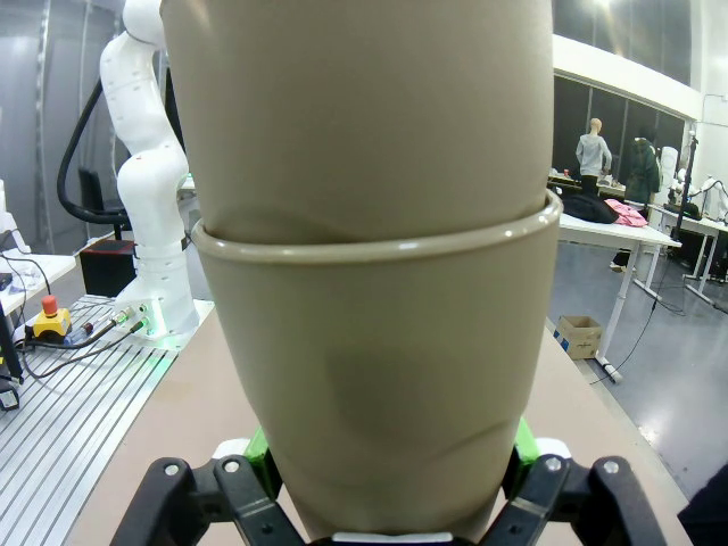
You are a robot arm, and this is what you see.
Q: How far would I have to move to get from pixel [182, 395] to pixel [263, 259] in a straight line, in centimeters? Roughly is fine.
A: 47 centimeters.
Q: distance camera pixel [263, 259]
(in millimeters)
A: 63 millimeters.
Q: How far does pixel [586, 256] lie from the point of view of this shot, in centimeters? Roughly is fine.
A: 451 centimeters.
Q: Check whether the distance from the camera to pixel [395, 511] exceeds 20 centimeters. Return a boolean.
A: False
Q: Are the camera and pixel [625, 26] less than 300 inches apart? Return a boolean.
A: True
